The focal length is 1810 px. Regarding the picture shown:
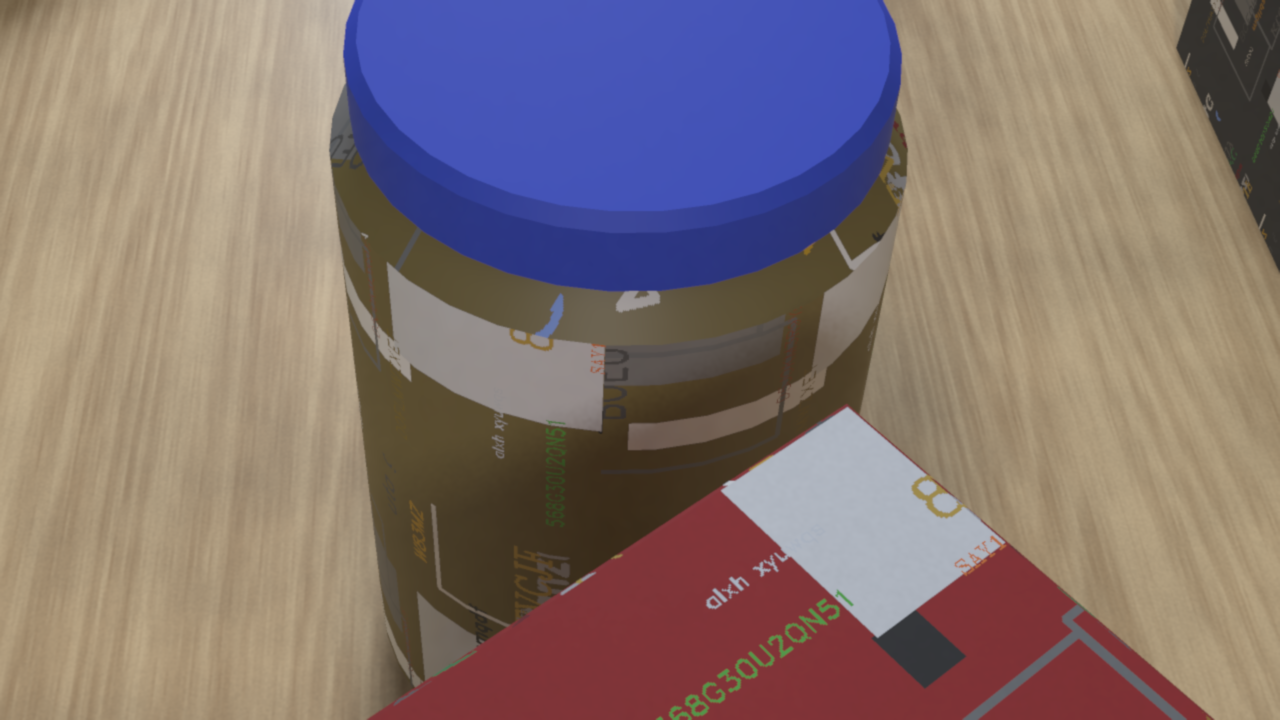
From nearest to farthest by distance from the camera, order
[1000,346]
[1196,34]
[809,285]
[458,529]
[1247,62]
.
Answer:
[809,285] < [458,529] < [1000,346] < [1247,62] < [1196,34]

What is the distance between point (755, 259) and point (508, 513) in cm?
6.2

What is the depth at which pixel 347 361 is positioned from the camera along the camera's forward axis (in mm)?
412

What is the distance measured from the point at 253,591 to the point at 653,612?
0.217 meters

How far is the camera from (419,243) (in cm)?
25.4

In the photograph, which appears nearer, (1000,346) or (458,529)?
(458,529)

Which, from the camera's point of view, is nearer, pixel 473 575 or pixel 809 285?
pixel 809 285

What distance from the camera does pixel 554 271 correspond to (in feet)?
0.798

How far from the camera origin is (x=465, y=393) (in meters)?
0.264

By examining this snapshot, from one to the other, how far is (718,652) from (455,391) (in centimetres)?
10.7

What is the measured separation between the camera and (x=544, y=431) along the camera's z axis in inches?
10.36

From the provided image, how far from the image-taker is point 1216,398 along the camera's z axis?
41.5 centimetres

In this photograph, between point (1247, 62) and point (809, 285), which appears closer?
point (809, 285)

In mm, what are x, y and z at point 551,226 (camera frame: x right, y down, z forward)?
(-12, -17, 237)

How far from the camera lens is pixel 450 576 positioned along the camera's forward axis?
30.3cm

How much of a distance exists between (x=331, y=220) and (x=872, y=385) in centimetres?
13.8

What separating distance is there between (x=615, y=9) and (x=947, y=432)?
0.561 ft

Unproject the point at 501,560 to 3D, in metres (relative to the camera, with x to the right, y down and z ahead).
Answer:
(-0.022, 0.032, 0.291)

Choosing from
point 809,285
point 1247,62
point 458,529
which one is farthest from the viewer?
point 1247,62

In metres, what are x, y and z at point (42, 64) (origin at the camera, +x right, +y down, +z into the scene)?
(-0.157, -0.078, 0.477)

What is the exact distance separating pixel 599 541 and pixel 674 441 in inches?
1.02

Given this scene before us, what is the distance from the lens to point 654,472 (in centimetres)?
26.9

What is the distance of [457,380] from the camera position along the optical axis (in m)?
0.263
